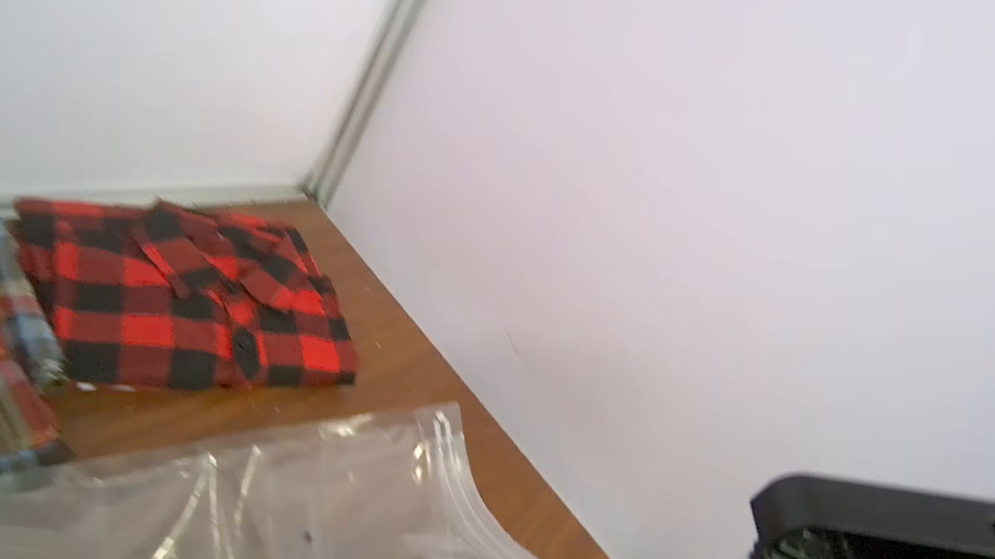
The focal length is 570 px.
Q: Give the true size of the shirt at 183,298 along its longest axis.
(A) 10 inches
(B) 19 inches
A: A
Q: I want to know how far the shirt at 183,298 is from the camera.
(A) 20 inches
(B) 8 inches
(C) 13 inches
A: A
